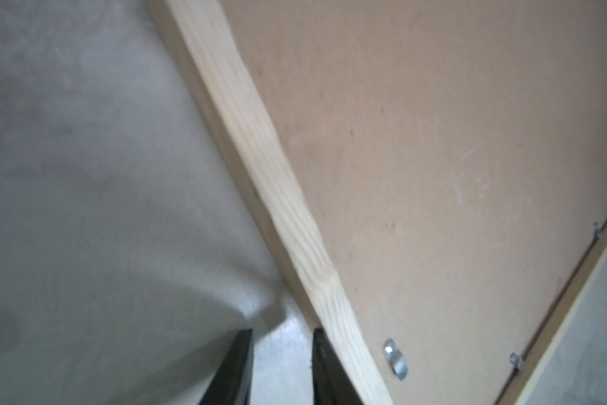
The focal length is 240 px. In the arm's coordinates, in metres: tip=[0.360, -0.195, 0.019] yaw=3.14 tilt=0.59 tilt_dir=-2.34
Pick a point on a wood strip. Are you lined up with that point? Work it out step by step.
Wood strip: at (311, 277)
Spot straight below the gripper: (271, 332)
Gap right in the image ≈ 0.013 m
Gap up in the image ≈ 0.024 m
Image right, in the arm's axes = (cos(yaw), sin(yaw)) = (cos(3.14), sin(3.14)) = (-1.000, 0.002)
Image up, in the arm's axes = (-sin(yaw), cos(yaw)) = (-0.002, -1.000)
Move = gap right × image right + gap up × image up = 0.013 × (-1.000, 0.002) + 0.024 × (-0.002, -1.000) = (-0.013, -0.024) m
New position = tip + move = (0.360, -0.195) + (-0.013, -0.024) = (0.347, -0.219) m
Length of the move = √((-0.013)² + (-0.024)²) = 0.027 m
Lined up (within 0.02 m)? 0.027 ≥ 0.02, so no
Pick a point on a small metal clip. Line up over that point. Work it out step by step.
Small metal clip: at (392, 353)
Spot straight below the gripper: (271, 332)
Gap right in the image ≈ 0.068 m
Gap up in the image ≈ -0.024 m
Image right, in the arm's axes = (cos(yaw), sin(yaw)) = (cos(3.14), sin(3.14)) = (-1.000, 0.002)
Image up, in the arm's axes = (-sin(yaw), cos(yaw)) = (-0.002, -1.000)
Move = gap right × image right + gap up × image up = 0.068 × (-1.000, 0.002) + (-0.024) × (-0.002, -1.000) = (-0.068, 0.024) m
New position = tip + move = (0.360, -0.195) + (-0.068, 0.024) = (0.292, -0.171) m
Length of the move = √((-0.068)² + 0.024²) = 0.072 m
Already lined up (within 0.02 m)? 0.072 ≥ 0.02, so no
